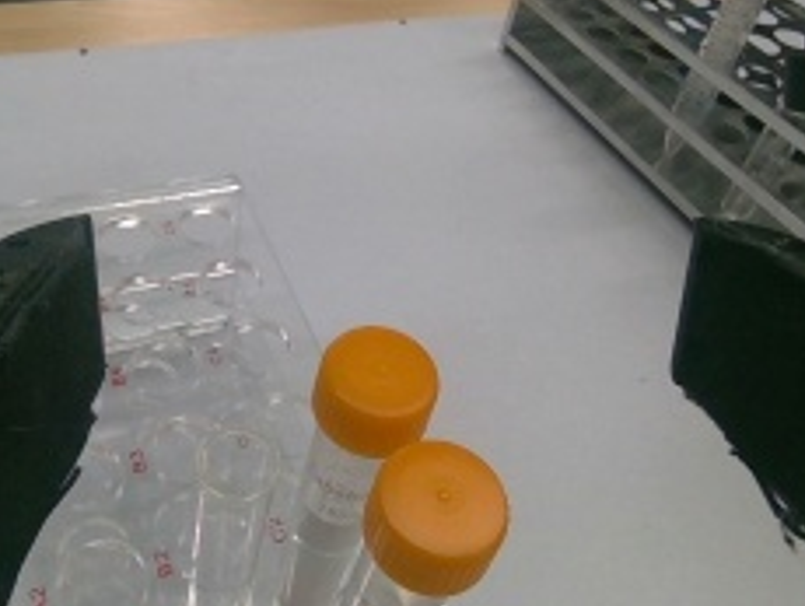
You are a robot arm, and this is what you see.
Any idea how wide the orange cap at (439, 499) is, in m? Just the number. 0.021
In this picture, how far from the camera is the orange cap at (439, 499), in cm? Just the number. 11.3
